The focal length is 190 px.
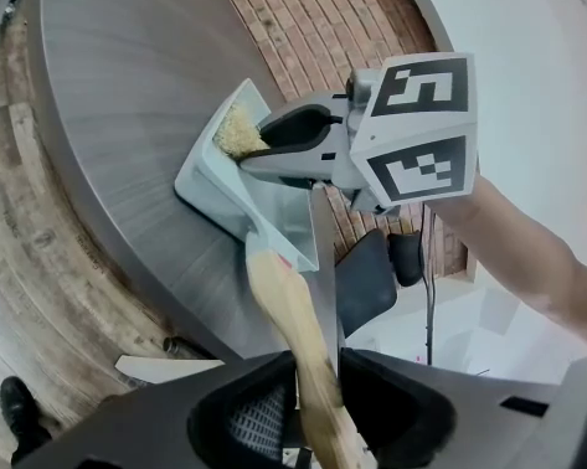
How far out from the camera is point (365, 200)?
0.475 feet

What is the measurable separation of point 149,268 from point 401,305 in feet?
3.896

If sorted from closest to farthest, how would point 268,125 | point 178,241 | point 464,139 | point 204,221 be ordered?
point 464,139, point 178,241, point 204,221, point 268,125

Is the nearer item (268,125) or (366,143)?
(366,143)

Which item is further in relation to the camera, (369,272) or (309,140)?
(369,272)

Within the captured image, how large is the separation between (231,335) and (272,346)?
46 mm

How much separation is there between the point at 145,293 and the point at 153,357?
0.810 m

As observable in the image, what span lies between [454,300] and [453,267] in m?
0.224

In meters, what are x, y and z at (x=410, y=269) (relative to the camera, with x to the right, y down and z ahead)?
(0.616, 0.176, 0.867)

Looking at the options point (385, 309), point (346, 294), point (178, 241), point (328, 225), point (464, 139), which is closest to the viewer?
point (464, 139)

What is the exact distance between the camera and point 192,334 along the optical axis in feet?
0.315

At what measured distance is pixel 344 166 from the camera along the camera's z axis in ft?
0.426

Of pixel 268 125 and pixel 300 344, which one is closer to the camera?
pixel 300 344

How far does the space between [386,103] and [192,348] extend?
96.9cm

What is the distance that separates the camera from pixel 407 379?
0.151 ft

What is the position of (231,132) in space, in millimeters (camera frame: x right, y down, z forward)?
(-56, -92, 158)

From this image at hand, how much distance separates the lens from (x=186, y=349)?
0.666m

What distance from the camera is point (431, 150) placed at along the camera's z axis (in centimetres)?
7.8

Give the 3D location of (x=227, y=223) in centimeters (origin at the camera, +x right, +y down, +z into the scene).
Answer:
(-4.7, -0.8, 13.3)

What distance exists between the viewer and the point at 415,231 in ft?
2.777

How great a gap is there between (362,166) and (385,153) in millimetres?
16

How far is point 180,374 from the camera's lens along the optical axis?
1.014 ft

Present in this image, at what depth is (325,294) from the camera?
315 mm
